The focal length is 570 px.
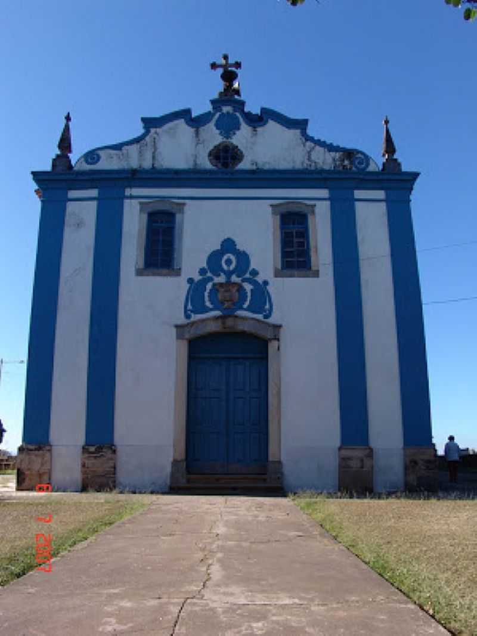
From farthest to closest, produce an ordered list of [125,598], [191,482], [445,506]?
1. [191,482]
2. [445,506]
3. [125,598]

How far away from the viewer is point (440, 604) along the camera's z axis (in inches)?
119

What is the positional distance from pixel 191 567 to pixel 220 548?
2.59 ft

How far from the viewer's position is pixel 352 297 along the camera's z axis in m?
11.5

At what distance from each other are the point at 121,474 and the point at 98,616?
8.28 metres

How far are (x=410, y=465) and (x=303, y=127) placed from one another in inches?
294

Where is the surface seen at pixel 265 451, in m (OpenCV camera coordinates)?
(0.51, 2.59, 11.11)

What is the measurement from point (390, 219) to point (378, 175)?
977 millimetres

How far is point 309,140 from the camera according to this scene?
12.6 meters

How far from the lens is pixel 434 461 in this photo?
10750 millimetres

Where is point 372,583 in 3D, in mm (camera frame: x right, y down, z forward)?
(814, 1609, 3465)

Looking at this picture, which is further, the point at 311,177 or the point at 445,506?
the point at 311,177

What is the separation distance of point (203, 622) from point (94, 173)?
428 inches

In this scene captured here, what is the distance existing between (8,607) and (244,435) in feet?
27.4

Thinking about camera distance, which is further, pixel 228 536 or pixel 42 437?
pixel 42 437

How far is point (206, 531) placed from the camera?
5.47 metres

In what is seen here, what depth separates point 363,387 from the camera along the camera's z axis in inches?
435

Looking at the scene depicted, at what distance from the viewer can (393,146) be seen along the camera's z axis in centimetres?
1265

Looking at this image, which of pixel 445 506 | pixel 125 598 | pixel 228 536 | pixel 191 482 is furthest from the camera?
pixel 191 482

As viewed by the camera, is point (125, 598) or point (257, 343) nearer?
point (125, 598)

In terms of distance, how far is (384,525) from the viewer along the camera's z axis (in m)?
5.93

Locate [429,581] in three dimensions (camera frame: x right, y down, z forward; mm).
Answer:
(1157, 1600, 3477)

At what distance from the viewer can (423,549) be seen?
4.59 meters
